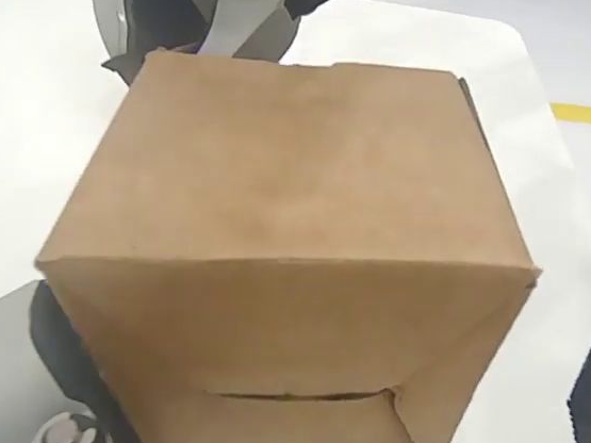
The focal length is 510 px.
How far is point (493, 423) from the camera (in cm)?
27.3
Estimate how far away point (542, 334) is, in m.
0.317
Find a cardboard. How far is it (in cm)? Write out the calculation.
Pixel: (292, 265)
Edges: (38, 259), (530, 290)
Size in pixels = sqrt((530 - 38)^2 + (290 - 259)^2) = 493 px
Actual size: about 7.9 cm
Depth = focal length * actual size / size in pixels = 510 * 7.9 / 493 = 8.2 cm
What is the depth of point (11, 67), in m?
0.423
